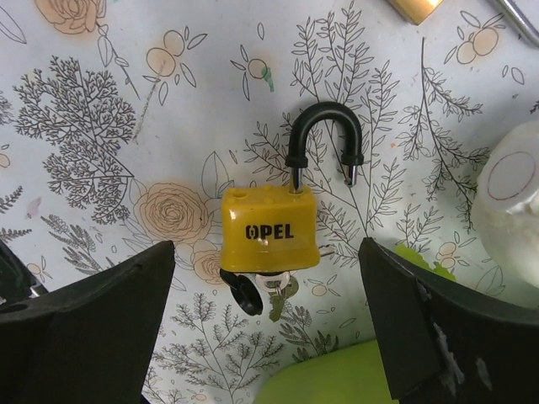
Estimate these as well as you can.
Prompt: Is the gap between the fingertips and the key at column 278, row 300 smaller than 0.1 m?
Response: Yes.

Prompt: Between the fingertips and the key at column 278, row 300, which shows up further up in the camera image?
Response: In the camera image, the fingertips appear further up.

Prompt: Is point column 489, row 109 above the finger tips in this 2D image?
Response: Yes.

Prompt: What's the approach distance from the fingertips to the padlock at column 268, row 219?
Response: 0.4 in or so.

